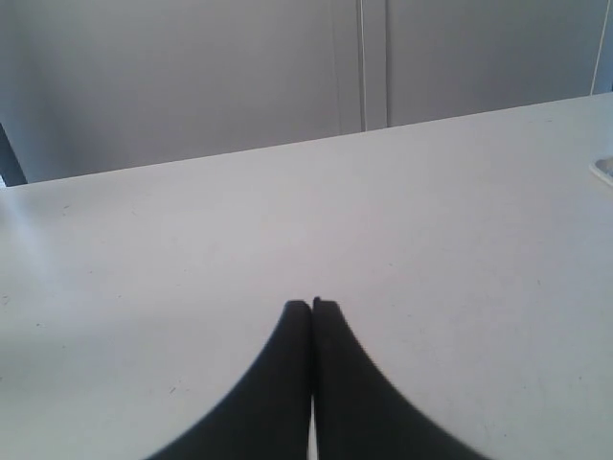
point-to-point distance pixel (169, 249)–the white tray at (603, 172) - 48 centimetres
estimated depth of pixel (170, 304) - 41 centimetres
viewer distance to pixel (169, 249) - 49 centimetres
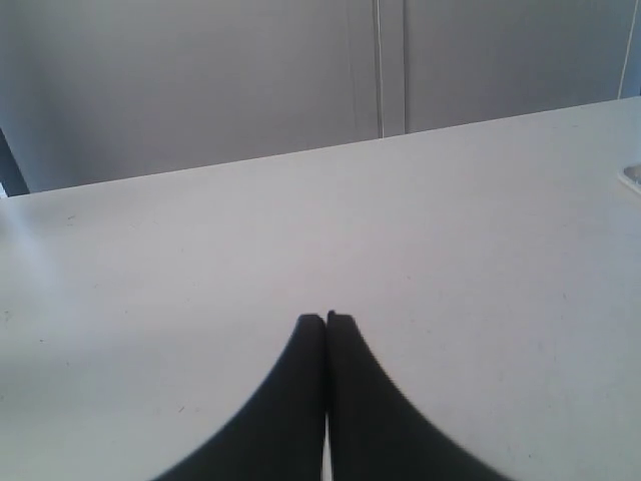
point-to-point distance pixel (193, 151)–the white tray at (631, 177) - 78 centimetres
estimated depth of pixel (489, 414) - 30 centimetres
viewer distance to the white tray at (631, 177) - 53 centimetres
